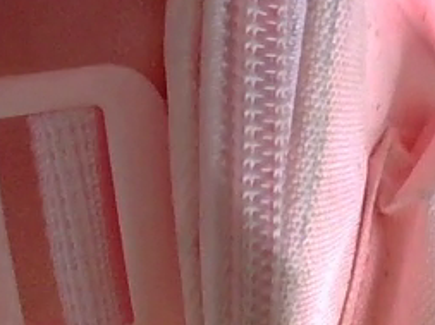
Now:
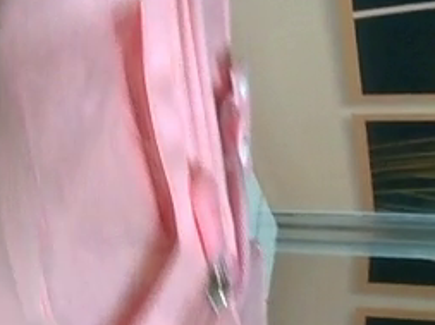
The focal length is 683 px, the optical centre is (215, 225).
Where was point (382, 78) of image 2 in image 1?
out of view
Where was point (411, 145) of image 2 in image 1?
out of view
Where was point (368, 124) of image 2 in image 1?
out of view
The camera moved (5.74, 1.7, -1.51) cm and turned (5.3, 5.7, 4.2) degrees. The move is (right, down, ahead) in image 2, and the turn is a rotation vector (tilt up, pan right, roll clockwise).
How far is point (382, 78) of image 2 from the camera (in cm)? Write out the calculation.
Same point in image 1: out of view, so can't triangulate
Estimated depth ~ 58.2 cm
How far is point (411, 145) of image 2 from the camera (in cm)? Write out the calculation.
Same point in image 1: out of view, so can't triangulate
Estimated depth ~ 67.7 cm
